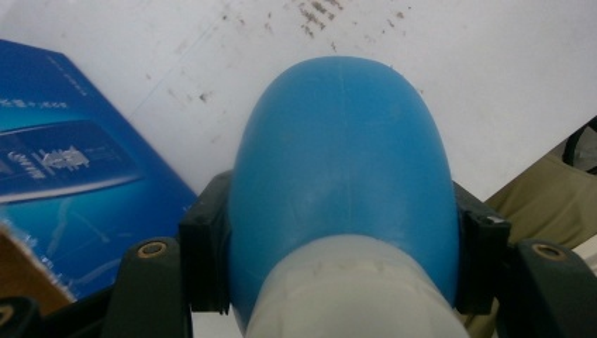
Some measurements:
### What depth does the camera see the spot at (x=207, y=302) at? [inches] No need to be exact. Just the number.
3

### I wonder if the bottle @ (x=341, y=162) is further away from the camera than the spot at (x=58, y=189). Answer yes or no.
no

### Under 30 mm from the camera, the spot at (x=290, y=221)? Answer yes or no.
no

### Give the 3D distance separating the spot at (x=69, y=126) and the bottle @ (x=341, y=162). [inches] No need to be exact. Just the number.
10

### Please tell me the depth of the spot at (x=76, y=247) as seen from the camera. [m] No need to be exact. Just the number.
0.17

